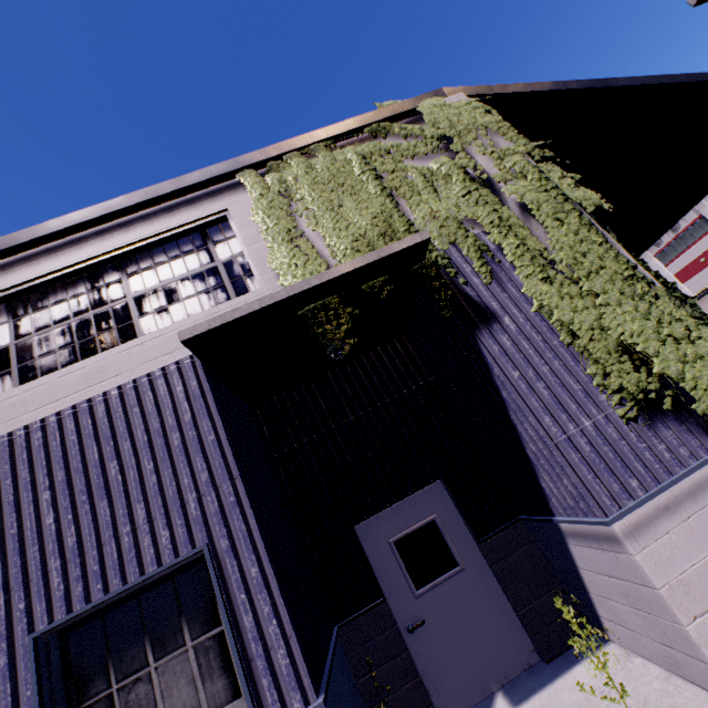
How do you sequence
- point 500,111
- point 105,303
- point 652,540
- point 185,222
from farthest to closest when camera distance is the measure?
point 500,111 > point 185,222 > point 105,303 > point 652,540

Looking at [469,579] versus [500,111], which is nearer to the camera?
[469,579]

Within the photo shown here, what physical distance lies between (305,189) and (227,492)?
407 cm

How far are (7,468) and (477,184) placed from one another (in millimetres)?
6541

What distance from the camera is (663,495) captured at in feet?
11.2

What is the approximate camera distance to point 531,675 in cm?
446

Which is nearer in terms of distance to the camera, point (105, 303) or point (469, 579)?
point (105, 303)

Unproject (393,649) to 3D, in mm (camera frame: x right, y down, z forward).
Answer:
(507, 3824, 4574)

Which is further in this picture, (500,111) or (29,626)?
(500,111)

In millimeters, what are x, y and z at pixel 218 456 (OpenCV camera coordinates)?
(-1396, 1054, 3646)

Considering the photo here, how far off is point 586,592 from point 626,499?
69.5 inches

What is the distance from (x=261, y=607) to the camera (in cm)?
312

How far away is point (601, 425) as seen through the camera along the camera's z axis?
371 cm

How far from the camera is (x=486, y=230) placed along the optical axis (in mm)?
4723

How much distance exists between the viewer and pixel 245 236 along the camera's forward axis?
4.82m

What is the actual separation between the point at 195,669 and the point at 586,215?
6.52 m

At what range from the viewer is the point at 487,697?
4.49 m

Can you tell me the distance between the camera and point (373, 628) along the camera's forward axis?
466 centimetres

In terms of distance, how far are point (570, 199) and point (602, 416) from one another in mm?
2832

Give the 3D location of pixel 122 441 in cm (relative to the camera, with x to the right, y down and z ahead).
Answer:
(-244, 93, 372)

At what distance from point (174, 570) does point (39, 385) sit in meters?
2.59

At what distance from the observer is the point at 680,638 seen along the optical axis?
10.2ft

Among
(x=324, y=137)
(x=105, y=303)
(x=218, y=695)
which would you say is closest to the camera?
(x=218, y=695)
